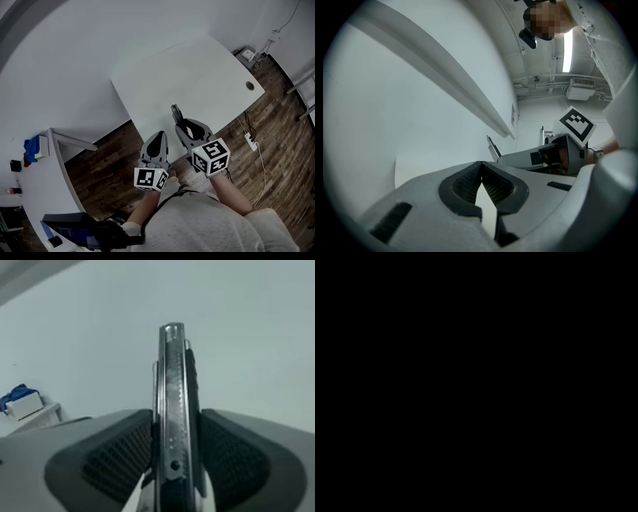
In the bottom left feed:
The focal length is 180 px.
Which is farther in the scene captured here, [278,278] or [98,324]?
[98,324]

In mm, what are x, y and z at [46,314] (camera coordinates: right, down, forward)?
(-494, -277, 673)

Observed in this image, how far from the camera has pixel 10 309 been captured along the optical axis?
2.398 ft

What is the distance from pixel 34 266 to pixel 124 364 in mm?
618

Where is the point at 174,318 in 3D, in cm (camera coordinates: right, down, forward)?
(5.3, -21.7, 54.7)

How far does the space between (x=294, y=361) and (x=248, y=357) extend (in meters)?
0.166

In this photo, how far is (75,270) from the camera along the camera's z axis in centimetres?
56.0

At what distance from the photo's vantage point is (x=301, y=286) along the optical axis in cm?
40.2

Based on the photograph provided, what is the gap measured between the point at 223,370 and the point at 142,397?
1.031 feet

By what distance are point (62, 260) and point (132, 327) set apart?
425mm

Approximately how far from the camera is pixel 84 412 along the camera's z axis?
2.653 ft

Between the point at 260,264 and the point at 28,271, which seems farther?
the point at 28,271

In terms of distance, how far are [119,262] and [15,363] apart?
78.5 cm

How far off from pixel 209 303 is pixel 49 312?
65.7 cm

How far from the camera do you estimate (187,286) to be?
494 millimetres

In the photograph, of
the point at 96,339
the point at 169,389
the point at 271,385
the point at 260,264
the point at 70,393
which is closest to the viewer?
the point at 169,389

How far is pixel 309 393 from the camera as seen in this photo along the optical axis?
53.5 cm

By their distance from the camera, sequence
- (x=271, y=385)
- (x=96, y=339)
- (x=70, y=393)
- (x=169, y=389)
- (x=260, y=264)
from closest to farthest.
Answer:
(x=169, y=389) → (x=260, y=264) → (x=271, y=385) → (x=96, y=339) → (x=70, y=393)

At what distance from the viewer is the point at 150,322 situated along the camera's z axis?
57.1 centimetres

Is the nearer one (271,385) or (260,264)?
(260,264)

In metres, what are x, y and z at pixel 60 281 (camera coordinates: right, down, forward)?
(-0.410, -0.394, 0.595)

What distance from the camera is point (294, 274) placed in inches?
15.42

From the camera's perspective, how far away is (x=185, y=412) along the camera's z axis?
0.384ft
